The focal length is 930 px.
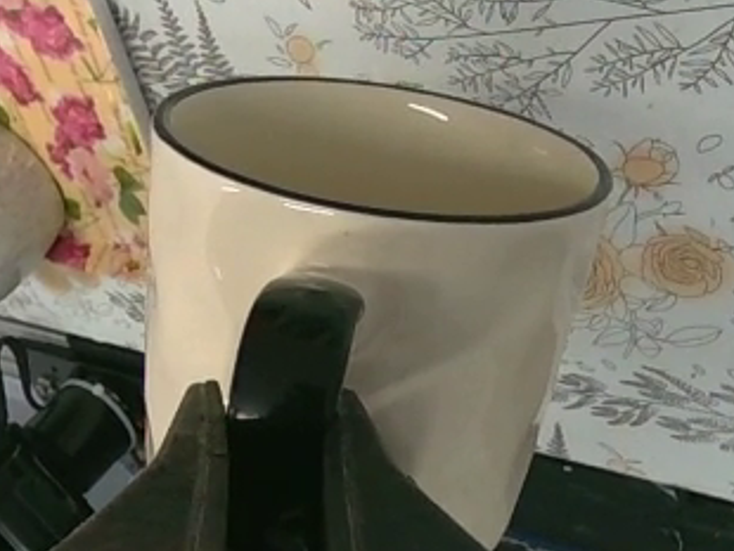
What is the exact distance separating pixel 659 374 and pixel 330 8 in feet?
0.60

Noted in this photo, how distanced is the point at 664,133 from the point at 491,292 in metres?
0.17

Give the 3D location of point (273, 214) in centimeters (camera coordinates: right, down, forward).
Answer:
(-1.4, -0.9, 14.2)

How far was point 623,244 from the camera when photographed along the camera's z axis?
328 mm

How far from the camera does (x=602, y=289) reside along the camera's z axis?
0.34m

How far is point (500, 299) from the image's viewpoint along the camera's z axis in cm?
15.1

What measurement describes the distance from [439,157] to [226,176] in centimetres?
5.8

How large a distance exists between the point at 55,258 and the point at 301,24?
0.852ft

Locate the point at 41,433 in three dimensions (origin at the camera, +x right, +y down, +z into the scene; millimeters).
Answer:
(-208, 101, 577)

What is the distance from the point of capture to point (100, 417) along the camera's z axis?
1.956 feet

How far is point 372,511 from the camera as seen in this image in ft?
0.30

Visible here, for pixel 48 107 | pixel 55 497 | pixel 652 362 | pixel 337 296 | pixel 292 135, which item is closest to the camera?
pixel 337 296

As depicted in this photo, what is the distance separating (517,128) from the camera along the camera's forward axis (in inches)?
7.45

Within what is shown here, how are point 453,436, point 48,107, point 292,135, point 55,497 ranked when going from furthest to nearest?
point 55,497 → point 48,107 → point 292,135 → point 453,436

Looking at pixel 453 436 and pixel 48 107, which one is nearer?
pixel 453 436

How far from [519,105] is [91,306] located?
1.137 feet

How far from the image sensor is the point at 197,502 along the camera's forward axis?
94 mm

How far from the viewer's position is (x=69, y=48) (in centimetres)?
41.7

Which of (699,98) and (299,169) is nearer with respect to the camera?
(299,169)

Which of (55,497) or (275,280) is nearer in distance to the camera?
(275,280)

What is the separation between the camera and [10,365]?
0.69 m

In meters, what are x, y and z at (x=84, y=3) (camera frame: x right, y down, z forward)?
(-0.122, -0.118, 0.394)

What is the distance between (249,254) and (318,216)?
0.01m
